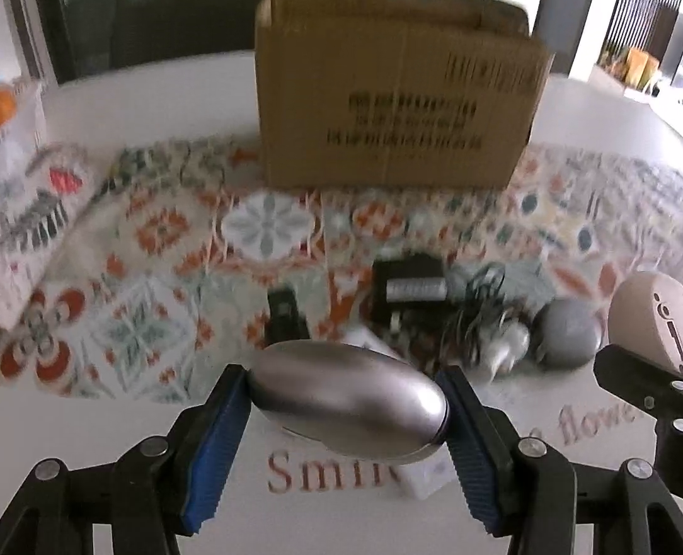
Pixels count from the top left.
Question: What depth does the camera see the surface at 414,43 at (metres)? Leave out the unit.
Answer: 0.236

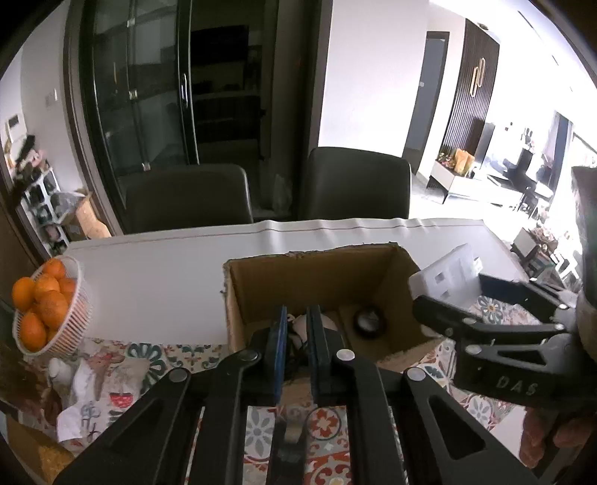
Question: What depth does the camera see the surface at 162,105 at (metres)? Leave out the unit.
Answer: 0.954

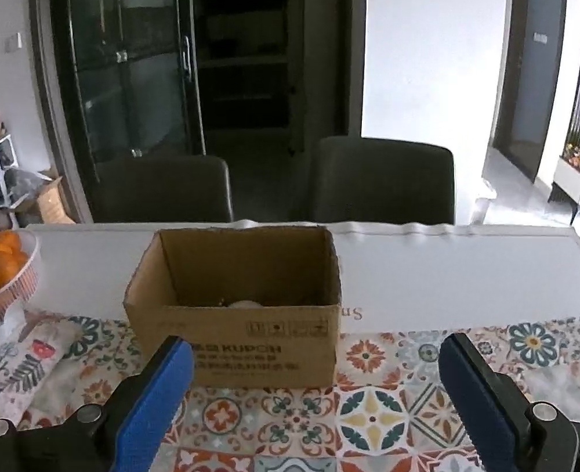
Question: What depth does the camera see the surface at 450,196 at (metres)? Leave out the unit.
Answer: 0.846

